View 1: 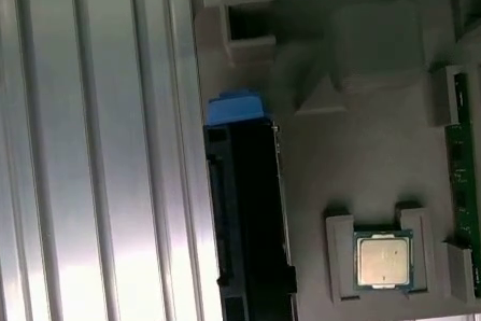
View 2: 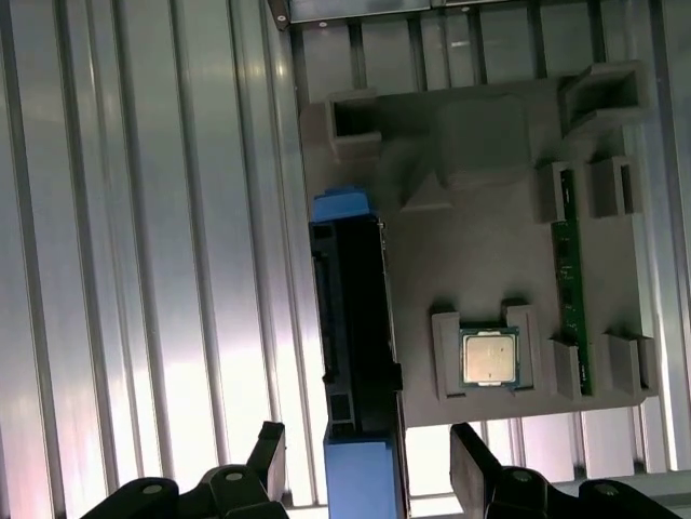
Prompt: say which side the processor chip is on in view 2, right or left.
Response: right

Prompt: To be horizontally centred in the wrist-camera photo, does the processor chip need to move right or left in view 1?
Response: left

